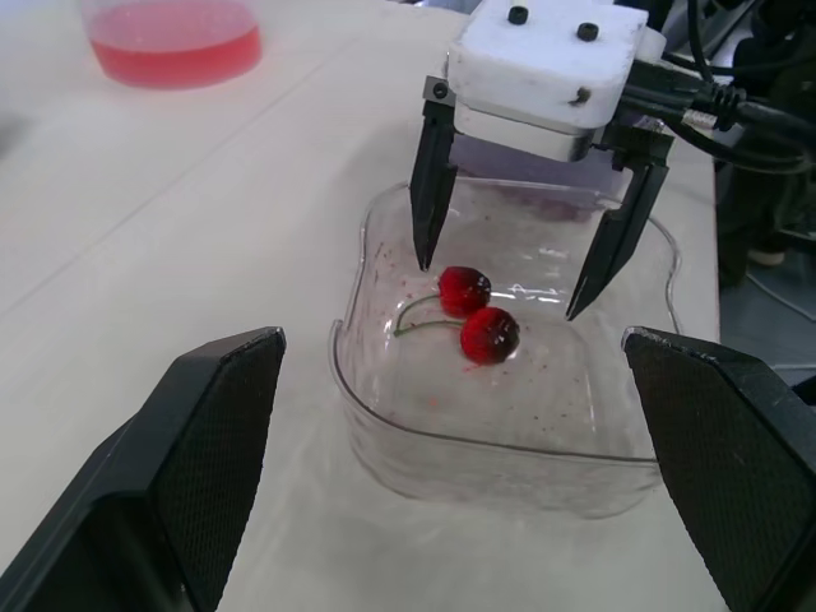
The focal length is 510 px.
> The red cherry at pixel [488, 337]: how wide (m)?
Around 0.032 m.
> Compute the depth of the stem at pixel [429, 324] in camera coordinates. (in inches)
Around 11.4 in.
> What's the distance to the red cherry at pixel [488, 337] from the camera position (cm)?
Around 26.5 cm.
